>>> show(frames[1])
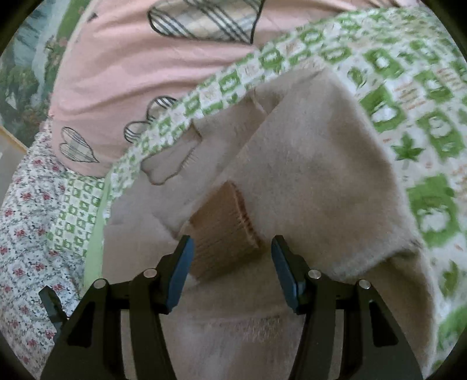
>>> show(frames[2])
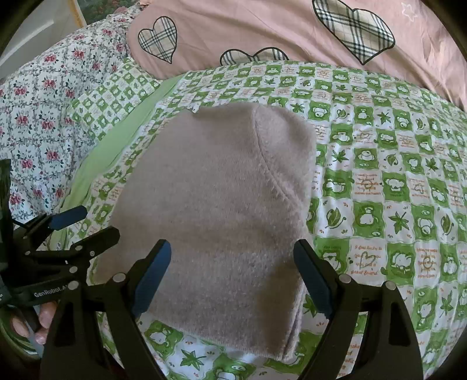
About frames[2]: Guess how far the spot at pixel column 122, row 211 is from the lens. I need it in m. ~0.185 meters.
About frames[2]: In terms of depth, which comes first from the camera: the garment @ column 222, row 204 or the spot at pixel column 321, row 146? The garment @ column 222, row 204.
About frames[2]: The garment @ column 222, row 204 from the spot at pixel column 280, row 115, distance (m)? ~0.153 meters.
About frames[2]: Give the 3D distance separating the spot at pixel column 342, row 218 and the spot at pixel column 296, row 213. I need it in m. ~0.075 meters.
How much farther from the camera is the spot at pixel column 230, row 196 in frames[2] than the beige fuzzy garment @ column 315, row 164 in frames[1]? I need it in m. 0.044 meters.
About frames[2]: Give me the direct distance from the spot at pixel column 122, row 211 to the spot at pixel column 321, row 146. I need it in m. ~0.284 meters.
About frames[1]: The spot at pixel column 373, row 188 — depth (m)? ~0.086 meters.
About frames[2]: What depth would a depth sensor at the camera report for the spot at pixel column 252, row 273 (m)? ~0.134 meters.
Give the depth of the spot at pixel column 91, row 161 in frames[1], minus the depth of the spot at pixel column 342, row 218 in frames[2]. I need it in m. 0.360 meters.
